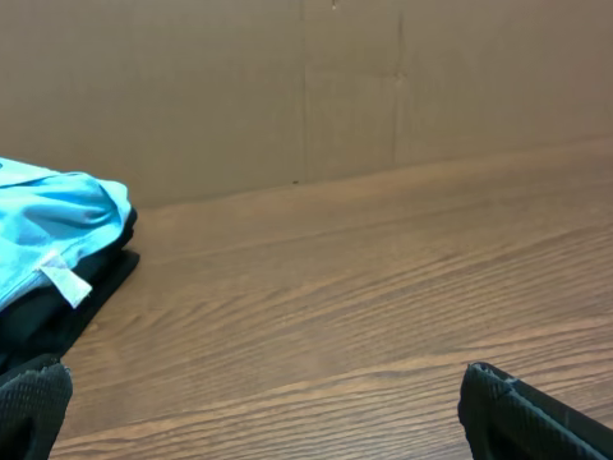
the small white tag @ x=65, y=284 forward separation from fingertips along the gripper's axis (centimeters):
22
the small white tag @ x=65, y=284 sideways correction (centimeters; count right as positive):
-17
